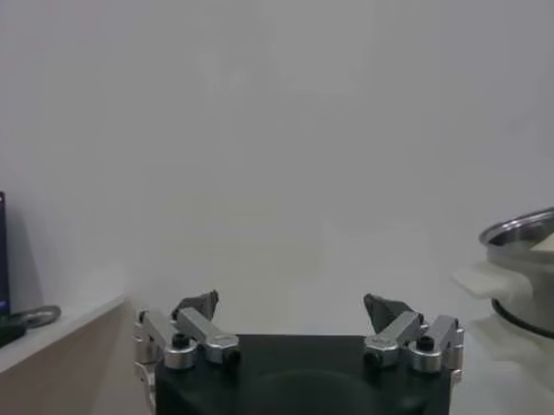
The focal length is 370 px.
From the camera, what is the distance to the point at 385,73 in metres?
0.649

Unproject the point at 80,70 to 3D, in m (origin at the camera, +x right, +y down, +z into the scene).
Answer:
(-0.375, -0.261, 0.706)

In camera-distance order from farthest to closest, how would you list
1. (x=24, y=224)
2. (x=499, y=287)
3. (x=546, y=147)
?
(x=24, y=224), (x=546, y=147), (x=499, y=287)

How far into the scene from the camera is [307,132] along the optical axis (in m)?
0.667

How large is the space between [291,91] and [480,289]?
1.532ft

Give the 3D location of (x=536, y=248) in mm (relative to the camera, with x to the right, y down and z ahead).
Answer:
(289, 46, 409)

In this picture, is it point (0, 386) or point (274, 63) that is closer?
point (274, 63)

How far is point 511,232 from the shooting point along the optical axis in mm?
428

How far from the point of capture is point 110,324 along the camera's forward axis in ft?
2.377

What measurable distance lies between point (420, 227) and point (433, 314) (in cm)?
15.8

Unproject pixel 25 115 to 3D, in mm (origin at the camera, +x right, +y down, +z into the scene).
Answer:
(-493, -180, 723)

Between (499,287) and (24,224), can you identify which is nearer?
(499,287)

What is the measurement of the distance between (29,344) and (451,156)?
711 mm

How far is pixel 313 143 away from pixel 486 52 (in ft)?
1.095

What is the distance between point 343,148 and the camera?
662 millimetres

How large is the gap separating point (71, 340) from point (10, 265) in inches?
7.66

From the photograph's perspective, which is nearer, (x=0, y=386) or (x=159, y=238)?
(x=159, y=238)

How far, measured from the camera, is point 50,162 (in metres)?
0.722

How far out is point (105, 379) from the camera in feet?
2.406

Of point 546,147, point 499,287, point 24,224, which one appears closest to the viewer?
point 499,287

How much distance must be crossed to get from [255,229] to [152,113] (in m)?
0.290

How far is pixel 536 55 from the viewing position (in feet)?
2.042

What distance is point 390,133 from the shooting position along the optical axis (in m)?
0.653
